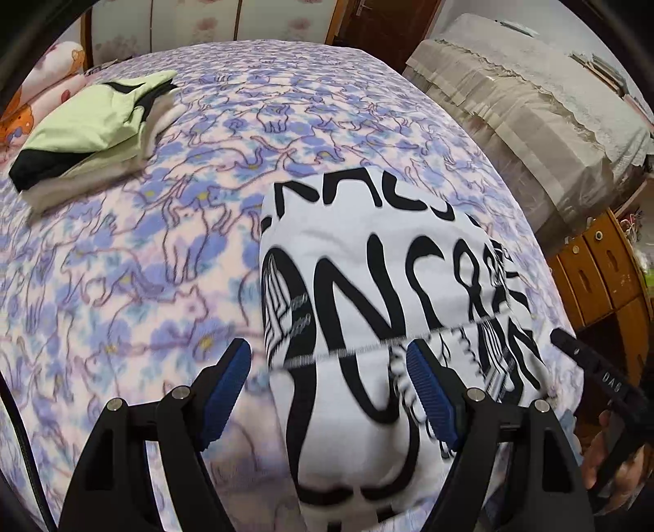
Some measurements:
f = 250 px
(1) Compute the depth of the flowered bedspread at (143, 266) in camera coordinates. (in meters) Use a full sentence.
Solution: From the lens, the flowered bedspread at (143, 266) is about 0.211m away.
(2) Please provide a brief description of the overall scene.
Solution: A gripper is positioned above a bed in a domestic room, with clothing laid out on a patterned cover. Wooden furniture and a surface draped in pale, lacy fabric stand to the right, and a door is visible in the background. Part of a person's hand can be seen near the right edge.
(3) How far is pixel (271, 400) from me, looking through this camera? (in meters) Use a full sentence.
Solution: The z-distance from the camera to pixel (271, 400) is 0.187m.
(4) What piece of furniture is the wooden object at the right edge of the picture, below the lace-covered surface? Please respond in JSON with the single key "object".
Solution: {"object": "chest of drawers"}
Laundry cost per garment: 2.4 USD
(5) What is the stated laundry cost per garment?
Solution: 2.4 USD
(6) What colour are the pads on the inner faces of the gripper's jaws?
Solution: Dark blue
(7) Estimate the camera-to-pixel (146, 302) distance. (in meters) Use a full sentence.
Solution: The distance between the lens and pixel (146, 302) is 0.197m.
